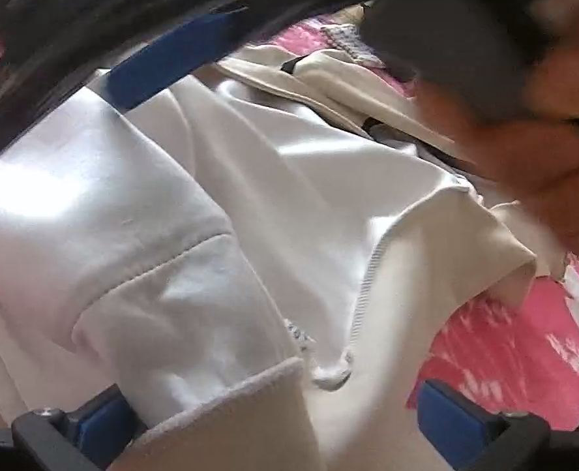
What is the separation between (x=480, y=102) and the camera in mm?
109

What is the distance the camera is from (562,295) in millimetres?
543

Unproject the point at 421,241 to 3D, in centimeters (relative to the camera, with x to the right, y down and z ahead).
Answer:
(8.8, 0.3, 31.8)

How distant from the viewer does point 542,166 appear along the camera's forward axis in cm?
10.9

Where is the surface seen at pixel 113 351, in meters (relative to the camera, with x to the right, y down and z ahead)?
(-0.049, 0.032, 0.126)

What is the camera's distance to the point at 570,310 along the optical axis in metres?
0.527

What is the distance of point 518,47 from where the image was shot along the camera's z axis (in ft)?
0.306

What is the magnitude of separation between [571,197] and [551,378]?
1.155ft

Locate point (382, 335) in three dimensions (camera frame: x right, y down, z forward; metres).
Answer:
(0.051, 0.054, 0.259)

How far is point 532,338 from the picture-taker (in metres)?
0.417

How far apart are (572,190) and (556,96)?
0.091 ft

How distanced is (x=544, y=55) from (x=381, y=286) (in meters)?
0.206

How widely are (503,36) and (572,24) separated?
0.018m

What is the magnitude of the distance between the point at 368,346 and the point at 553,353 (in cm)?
28.3

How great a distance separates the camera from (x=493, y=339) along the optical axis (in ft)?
1.238

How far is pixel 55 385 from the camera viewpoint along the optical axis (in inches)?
5.77

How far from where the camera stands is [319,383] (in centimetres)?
22.8
